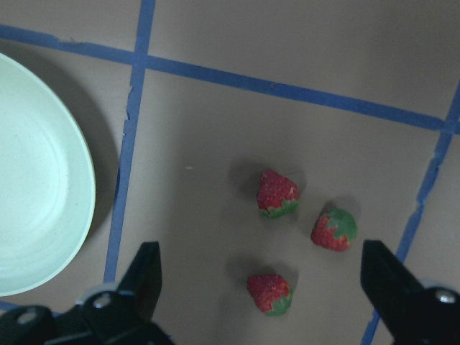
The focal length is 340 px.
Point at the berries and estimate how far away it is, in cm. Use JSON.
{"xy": [270, 293], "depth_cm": 26.2}
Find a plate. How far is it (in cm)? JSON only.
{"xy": [36, 180], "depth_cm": 26.6}
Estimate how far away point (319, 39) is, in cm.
24.1
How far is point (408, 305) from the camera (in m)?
0.11
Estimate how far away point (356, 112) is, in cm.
25.3
